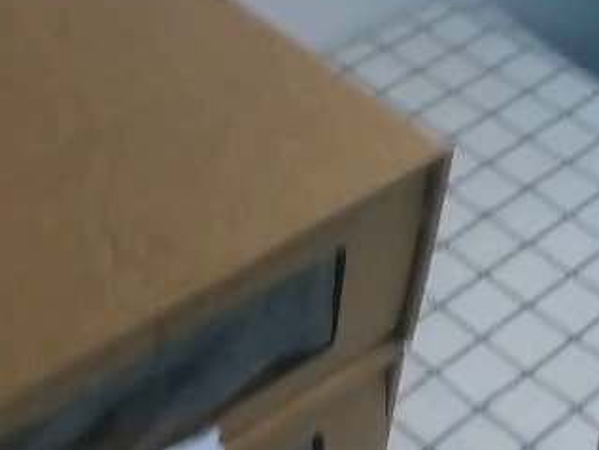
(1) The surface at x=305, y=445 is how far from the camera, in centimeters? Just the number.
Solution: 59
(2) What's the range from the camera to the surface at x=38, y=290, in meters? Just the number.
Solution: 0.41
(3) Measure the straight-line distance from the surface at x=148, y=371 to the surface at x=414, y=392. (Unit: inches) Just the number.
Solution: 13
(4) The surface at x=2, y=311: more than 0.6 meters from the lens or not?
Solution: No.
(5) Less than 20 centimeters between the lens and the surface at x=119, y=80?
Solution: No.
